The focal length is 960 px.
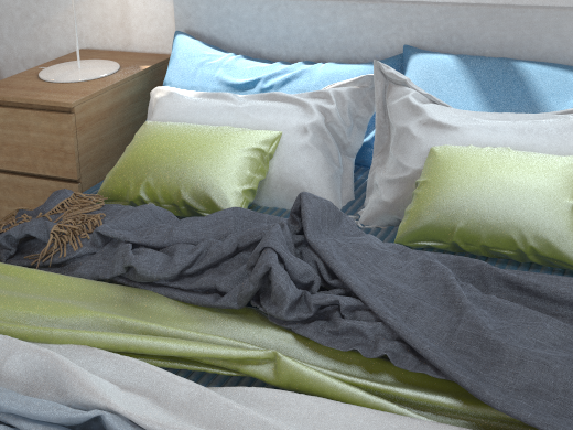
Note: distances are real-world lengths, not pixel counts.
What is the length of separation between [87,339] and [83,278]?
1.01 ft

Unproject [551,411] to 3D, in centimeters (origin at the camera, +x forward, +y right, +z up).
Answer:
(166, 42, -30)

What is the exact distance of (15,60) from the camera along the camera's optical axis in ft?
12.8

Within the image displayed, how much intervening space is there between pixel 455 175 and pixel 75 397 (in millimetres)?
1042

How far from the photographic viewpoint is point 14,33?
12.7 feet

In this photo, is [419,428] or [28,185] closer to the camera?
[419,428]

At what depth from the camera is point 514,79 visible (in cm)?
283

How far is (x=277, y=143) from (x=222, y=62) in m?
0.56

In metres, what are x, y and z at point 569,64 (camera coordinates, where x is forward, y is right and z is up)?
(2.90, 0.86, 0.45)

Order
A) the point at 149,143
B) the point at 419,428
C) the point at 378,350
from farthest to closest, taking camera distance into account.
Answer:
the point at 149,143, the point at 378,350, the point at 419,428

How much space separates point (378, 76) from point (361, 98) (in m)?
0.11

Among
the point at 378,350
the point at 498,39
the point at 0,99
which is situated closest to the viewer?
the point at 378,350

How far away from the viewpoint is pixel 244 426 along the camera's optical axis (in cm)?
179

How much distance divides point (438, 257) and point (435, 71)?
95 centimetres

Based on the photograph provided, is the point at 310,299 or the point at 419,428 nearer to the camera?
the point at 419,428

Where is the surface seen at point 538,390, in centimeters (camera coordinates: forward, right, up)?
(170, 41, -28)

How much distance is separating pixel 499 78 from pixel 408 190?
0.55m

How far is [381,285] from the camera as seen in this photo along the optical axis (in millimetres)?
2010

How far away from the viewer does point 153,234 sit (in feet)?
7.53

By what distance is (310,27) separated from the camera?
3.24 metres

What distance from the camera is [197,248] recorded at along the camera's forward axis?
87.3 inches

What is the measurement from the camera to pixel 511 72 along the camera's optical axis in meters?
2.84
